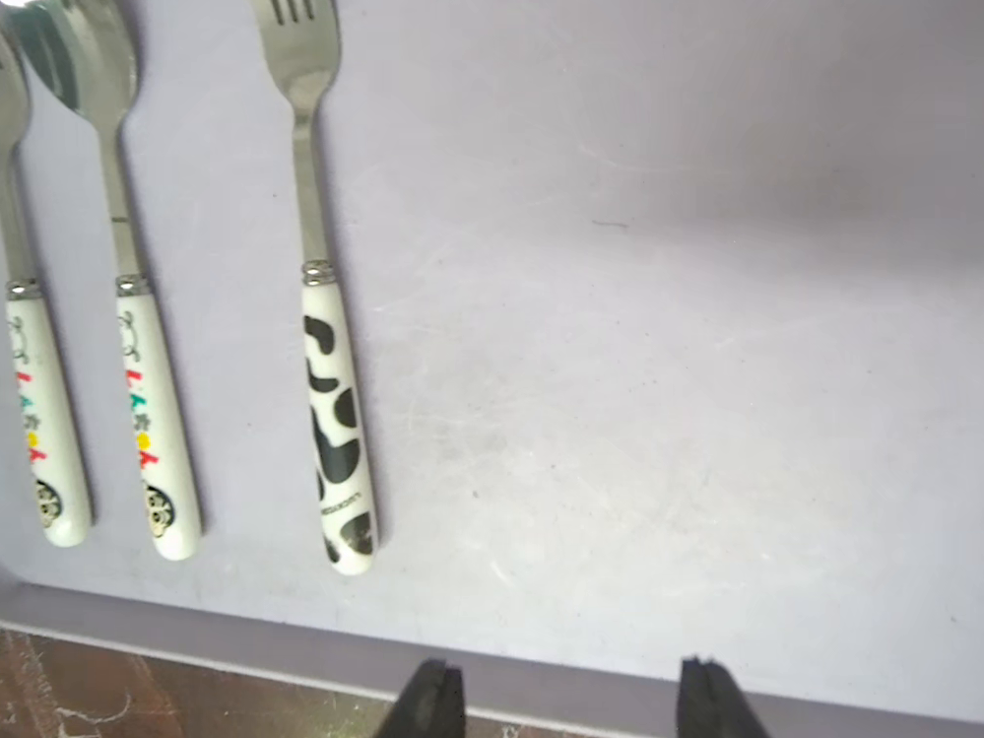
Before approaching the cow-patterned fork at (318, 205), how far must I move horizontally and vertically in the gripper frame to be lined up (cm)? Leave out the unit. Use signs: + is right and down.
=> -7, -3
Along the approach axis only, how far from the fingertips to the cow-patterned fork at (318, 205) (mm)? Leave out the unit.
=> 118
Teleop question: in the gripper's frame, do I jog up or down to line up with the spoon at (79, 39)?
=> up
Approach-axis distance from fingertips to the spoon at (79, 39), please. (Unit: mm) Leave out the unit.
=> 139
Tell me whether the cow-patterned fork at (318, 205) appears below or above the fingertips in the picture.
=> above
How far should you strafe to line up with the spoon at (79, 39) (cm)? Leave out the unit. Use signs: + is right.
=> -14
